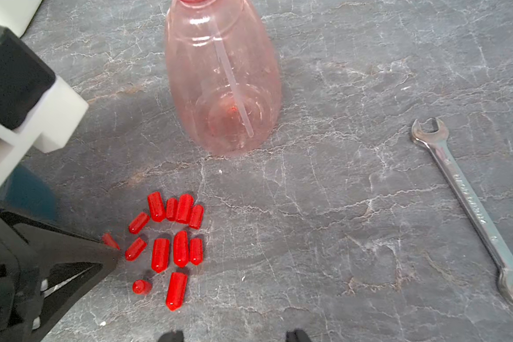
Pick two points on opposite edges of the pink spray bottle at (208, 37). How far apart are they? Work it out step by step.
True size ≈ 6.5 cm
Edge pixels: (165, 48), (263, 25)
Size in the image = √((263 - 165)² + (48 - 25)²) = 101 px
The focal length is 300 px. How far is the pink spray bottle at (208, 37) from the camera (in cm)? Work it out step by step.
Depth = focal length · true size / size in the image = 300 · 6.5 / 101 = 19.3 cm
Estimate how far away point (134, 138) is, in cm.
28.6
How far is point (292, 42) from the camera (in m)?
0.30
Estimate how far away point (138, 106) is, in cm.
30.2
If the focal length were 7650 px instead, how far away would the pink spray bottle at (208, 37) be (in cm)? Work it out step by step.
Depth = focal length · true size / size in the image = 7650 · 6.5 / 101 = 492.3 cm
